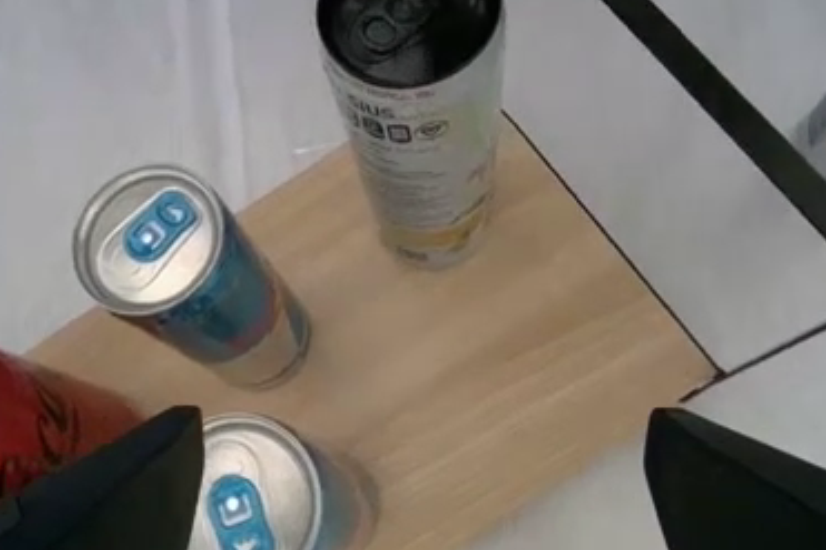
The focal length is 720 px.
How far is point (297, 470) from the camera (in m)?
0.202
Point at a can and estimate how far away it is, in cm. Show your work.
Pixel: (172, 266)
Edge pixels: (161, 339), (233, 219)
Size in pixels = √((233 - 161)² + (339 - 219)²) = 140 px
Physical size ≈ 4.7 cm
Distance = focal length · physical size / size in pixels = 720 · 4.7 / 140 = 24.2 cm
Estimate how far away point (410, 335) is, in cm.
34.1
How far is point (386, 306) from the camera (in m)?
0.347
